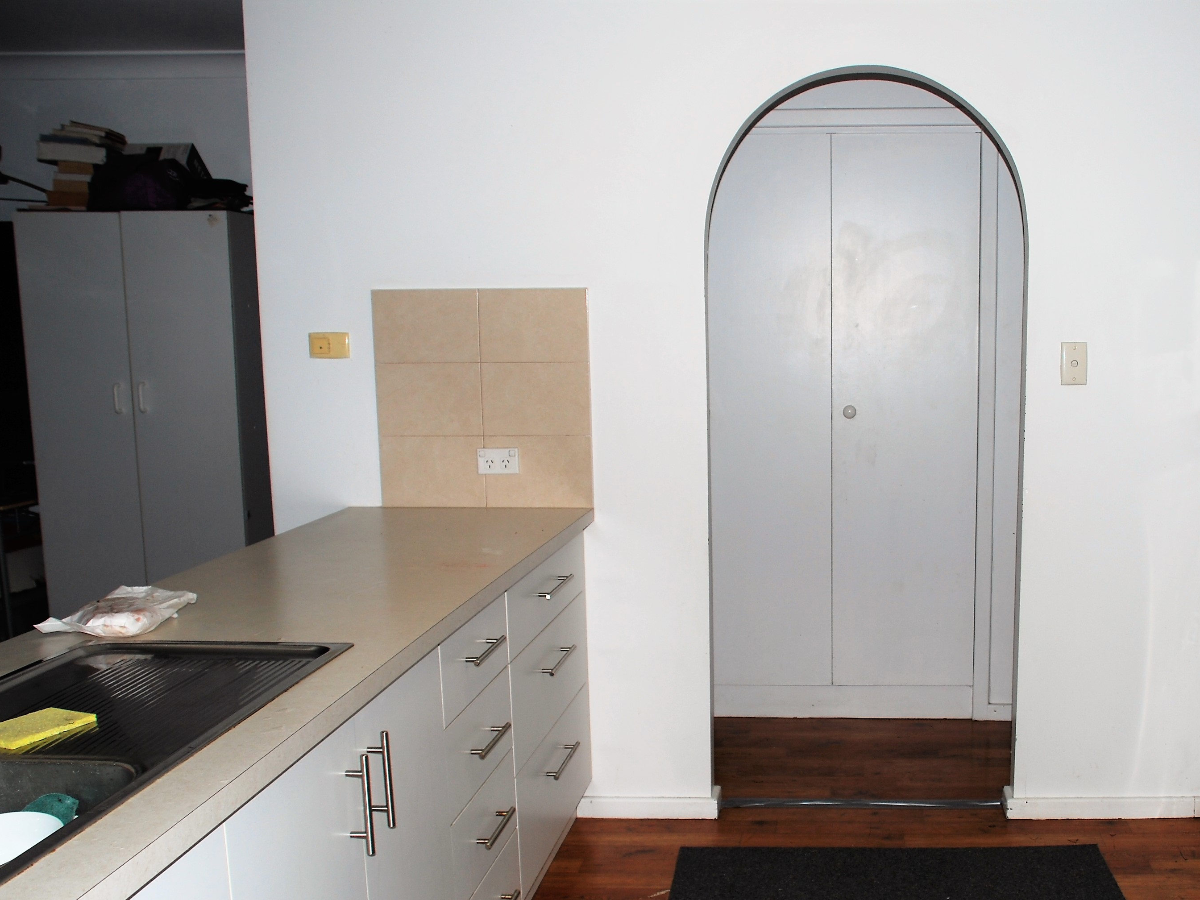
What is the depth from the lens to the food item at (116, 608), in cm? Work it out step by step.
Edges: (36, 627), (196, 596)
Physical span across the view ≈ 29.1 cm
Span in pixels = √((196 - 36)² + (627 - 596)²) = 163 px
Focal length ≈ 1440 px
Distance = focal length × physical span / span in pixels = 1440 × 29.1 / 163 = 257.1 cm
